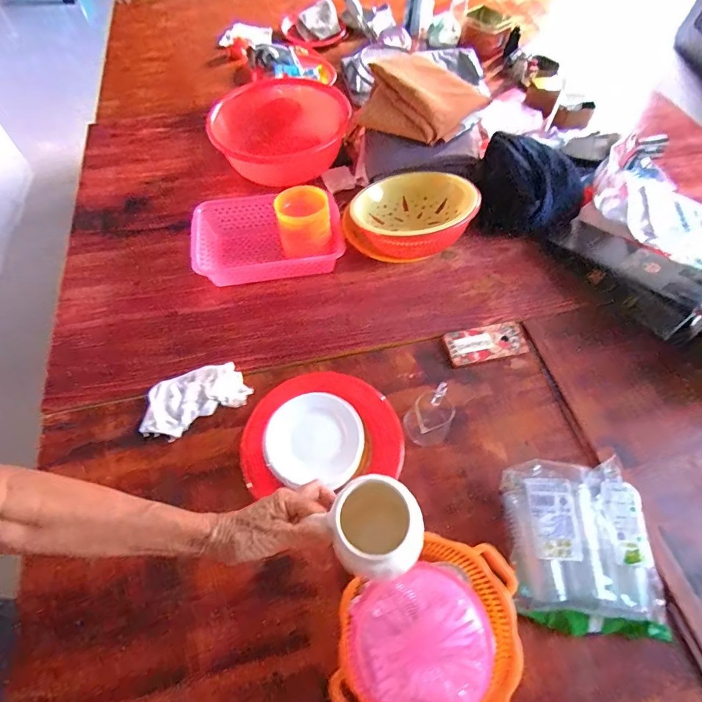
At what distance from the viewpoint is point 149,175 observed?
1.08 metres

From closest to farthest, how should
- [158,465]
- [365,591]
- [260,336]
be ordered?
1. [365,591]
2. [158,465]
3. [260,336]

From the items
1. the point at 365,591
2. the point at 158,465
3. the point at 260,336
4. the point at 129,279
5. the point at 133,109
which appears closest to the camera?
the point at 365,591

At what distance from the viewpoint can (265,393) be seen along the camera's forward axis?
2.397 feet

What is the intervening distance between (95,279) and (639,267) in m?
1.14

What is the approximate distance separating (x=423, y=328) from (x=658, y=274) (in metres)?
0.46

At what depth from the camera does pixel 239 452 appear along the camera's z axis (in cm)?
69.5

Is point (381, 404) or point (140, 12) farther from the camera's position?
point (140, 12)

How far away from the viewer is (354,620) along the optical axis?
0.52 meters

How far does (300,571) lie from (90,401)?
0.48 m

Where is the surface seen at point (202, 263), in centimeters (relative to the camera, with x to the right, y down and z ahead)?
(-30.8, -18.1, 84.5)

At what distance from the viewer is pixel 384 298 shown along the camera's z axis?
867 mm

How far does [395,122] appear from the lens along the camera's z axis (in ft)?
3.09

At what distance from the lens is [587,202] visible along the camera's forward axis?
98.0 cm

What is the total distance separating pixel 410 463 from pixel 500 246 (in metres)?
0.55

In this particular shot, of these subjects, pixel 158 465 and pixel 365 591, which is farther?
pixel 158 465

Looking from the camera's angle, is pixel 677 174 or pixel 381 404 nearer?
pixel 381 404

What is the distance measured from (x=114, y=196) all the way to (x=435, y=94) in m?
0.83

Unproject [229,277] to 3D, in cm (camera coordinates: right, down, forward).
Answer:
(-24.9, -15.1, 83.9)

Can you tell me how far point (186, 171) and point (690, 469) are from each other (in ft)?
4.23

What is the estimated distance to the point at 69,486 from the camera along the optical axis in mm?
351

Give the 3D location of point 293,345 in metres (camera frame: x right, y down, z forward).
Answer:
(-0.114, -0.010, 0.805)

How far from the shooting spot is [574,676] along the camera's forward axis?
543 millimetres
